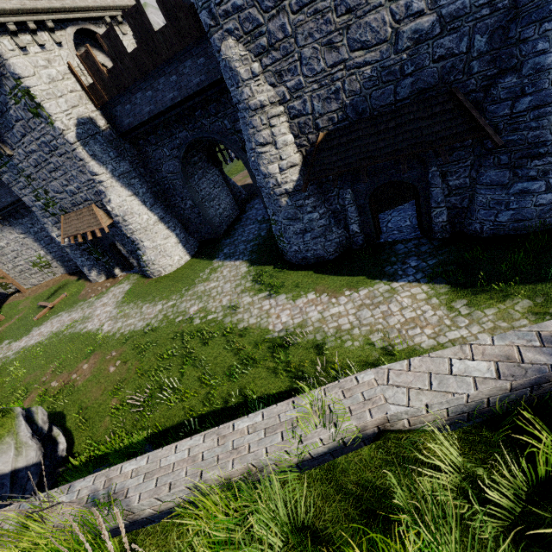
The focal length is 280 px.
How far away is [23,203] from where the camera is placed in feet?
76.7

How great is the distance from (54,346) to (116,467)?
19058 millimetres

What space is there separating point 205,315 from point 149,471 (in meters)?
10.8

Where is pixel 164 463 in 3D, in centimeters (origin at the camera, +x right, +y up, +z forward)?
(-127, -214, 315)

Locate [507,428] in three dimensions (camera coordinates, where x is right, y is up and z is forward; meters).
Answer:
(2.10, -1.38, 2.50)

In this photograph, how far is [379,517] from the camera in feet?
6.91

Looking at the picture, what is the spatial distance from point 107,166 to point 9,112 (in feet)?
17.6

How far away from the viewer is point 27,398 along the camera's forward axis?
567 inches

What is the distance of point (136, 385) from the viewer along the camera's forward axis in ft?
38.8

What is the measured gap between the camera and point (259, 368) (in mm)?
9938

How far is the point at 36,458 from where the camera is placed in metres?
7.59

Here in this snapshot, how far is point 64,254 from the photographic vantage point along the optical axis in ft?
87.3

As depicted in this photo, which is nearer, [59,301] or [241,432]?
[241,432]

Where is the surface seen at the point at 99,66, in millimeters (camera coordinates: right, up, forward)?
(-9062, 10746, 14180)

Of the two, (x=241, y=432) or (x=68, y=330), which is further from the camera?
(x=68, y=330)

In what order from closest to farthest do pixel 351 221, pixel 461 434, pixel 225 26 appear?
pixel 461 434 < pixel 225 26 < pixel 351 221

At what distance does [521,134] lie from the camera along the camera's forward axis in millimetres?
8070

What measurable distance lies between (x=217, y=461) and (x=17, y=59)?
19623 millimetres

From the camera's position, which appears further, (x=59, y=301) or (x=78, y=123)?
(x=59, y=301)

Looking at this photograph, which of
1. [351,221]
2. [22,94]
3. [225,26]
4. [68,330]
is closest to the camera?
[225,26]

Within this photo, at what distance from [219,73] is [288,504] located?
15.6 meters

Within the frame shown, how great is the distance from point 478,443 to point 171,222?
65.2 feet

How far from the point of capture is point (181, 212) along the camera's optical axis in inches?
803
